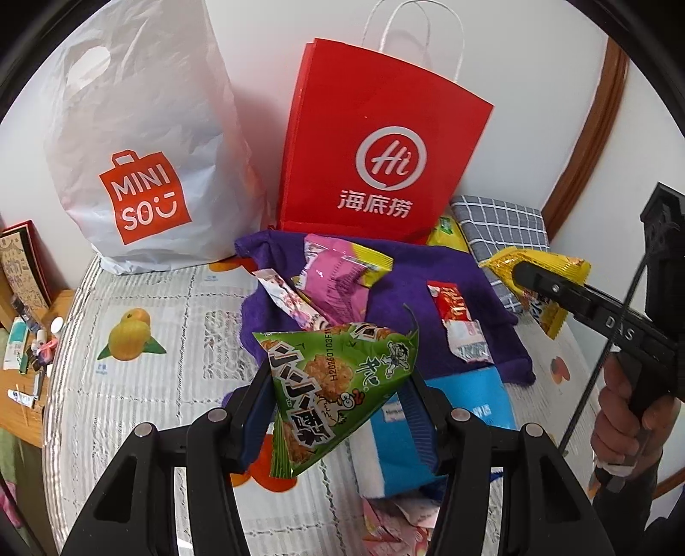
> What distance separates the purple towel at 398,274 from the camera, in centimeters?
36.4 cm
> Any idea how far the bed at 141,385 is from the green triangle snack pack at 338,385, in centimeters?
21.5 cm
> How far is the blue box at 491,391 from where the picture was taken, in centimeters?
20.7 cm
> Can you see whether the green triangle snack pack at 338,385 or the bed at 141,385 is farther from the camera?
the bed
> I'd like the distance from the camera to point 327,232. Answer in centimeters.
33.5 cm
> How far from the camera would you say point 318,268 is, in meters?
0.252 m
